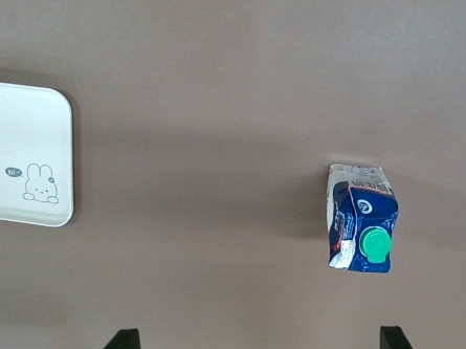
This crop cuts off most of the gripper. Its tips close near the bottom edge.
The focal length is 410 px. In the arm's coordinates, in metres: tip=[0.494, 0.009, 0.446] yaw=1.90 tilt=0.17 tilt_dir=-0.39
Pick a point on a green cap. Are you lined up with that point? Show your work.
Green cap: at (374, 241)
Going straight down, the gripper lands at: (309, 153)
Offset right in the picture ≈ 0.075 m
Offset up in the picture ≈ -0.057 m
Picture right, in the arm's axes = (cos(yaw), sin(yaw)) = (cos(1.90), sin(1.90)) = (-0.323, 0.946)
Picture up, in the arm's axes = (-sin(yaw), cos(yaw)) = (-0.946, -0.323)
Move = offset right × picture right + offset up × picture up = 0.075 × (-0.323, 0.946) + (-0.057) × (-0.946, -0.323) = (0.030, 0.089) m
Target = tip + move = (0.494, 0.009) + (0.030, 0.089) = (0.524, 0.098) m
Distance to move = √(0.030² + 0.089²) = 0.094 m
Lined up (within 0.02 m)? 0.094 ≥ 0.02, so no
